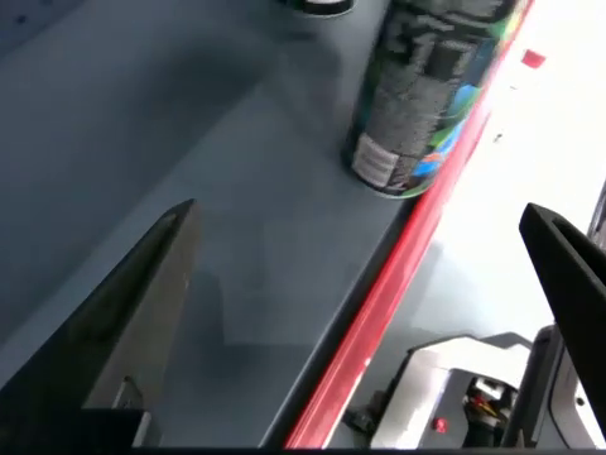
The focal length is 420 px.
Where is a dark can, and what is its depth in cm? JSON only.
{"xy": [441, 37], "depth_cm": 17.0}
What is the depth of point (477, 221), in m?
1.330
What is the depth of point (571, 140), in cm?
153.3
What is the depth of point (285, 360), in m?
0.215
